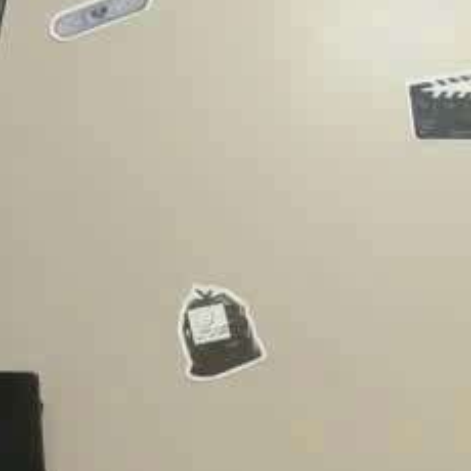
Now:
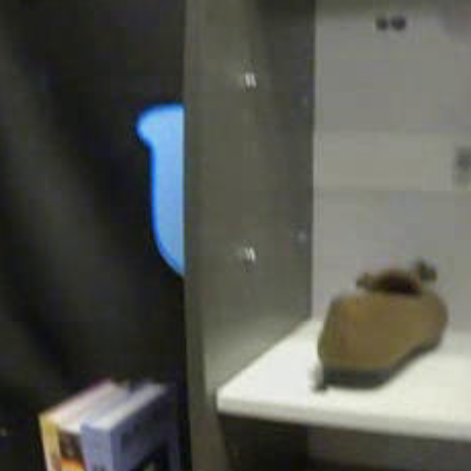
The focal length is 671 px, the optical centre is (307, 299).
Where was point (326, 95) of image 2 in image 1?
hidden
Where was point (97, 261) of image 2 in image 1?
out of view
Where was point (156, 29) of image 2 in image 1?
out of view
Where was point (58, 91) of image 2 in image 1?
out of view
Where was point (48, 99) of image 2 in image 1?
out of view
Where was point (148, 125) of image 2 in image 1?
out of view
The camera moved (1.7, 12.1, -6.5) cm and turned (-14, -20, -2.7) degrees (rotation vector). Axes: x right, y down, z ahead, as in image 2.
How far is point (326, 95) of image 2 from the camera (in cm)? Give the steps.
Match in image 1: hidden, so can't triangulate
Depth by eye ≈ 70.0 cm
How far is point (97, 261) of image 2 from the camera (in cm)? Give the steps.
Match in image 1: out of view, so can't triangulate
Depth by eye ≈ 98.9 cm
